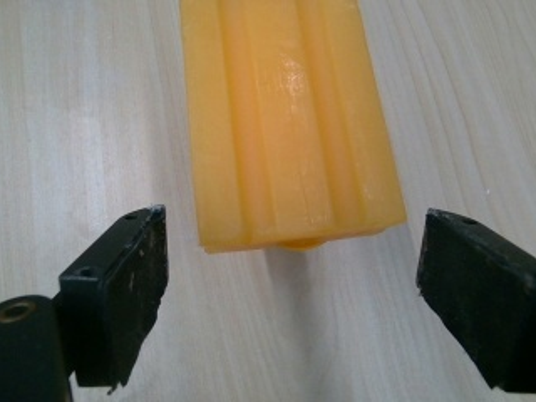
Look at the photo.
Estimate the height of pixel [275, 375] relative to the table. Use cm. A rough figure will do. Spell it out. zero centimetres
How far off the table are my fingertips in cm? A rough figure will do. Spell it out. ten centimetres
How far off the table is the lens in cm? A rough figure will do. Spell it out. twenty-one centimetres
